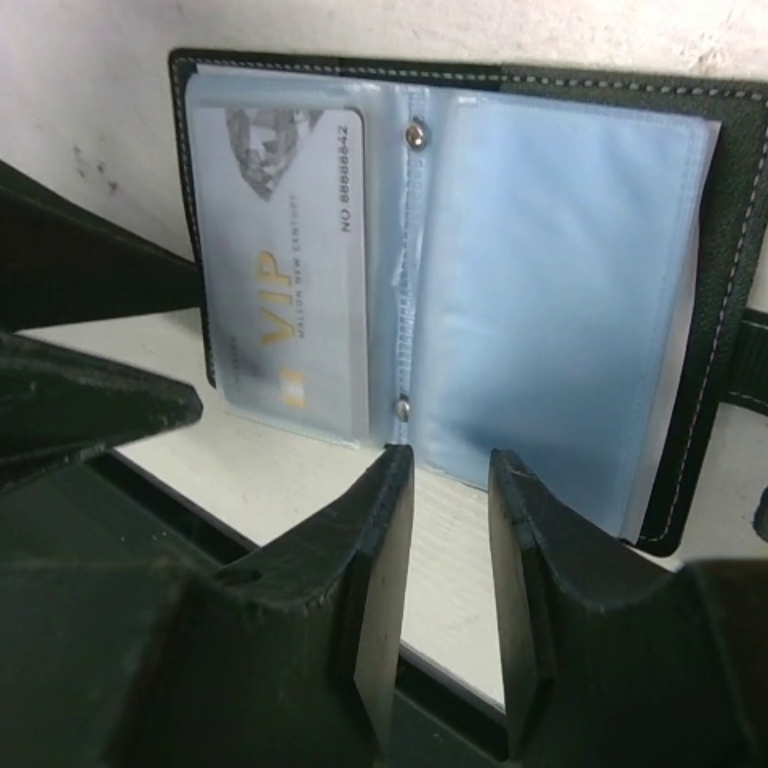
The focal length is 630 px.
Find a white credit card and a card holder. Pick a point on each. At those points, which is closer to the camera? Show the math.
White credit card: at (276, 168), depth ≈ 16.1 cm
Card holder: at (456, 103), depth ≈ 13.8 cm
Comparison: 13.8 < 16.1
Answer: card holder
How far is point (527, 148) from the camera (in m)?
0.129
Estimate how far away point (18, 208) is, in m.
0.163
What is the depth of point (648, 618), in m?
0.040
